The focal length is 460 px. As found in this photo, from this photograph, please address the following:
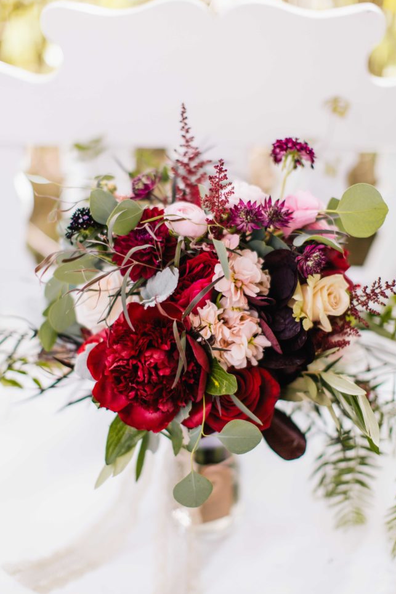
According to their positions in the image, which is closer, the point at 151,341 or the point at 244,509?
the point at 151,341

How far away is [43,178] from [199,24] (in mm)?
520

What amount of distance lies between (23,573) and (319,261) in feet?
1.84

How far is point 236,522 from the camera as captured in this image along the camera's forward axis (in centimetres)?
72

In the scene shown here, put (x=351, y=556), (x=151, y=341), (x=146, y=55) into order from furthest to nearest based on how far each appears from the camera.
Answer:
(x=146, y=55), (x=351, y=556), (x=151, y=341)

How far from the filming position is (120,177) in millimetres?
1248

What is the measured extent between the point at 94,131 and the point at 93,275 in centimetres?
57

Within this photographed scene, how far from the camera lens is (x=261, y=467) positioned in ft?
2.74

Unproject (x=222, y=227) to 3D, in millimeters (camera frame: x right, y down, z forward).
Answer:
(27, -75, 496)

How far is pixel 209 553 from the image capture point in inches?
26.3

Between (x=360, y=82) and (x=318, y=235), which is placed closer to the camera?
(x=318, y=235)

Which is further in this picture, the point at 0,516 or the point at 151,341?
the point at 0,516

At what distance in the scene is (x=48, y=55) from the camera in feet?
7.41

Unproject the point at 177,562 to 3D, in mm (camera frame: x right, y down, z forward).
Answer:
(-28, 368, 637)

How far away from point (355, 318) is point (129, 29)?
2.37ft

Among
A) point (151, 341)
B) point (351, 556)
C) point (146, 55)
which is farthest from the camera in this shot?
point (146, 55)

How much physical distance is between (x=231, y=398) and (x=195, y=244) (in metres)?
0.18

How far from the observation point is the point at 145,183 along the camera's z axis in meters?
0.62

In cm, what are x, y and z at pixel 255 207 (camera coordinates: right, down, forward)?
(6, -10, 49)

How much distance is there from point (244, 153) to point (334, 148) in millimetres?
263

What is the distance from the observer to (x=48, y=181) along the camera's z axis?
586mm

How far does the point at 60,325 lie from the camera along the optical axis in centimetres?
62

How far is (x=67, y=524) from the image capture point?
71 centimetres
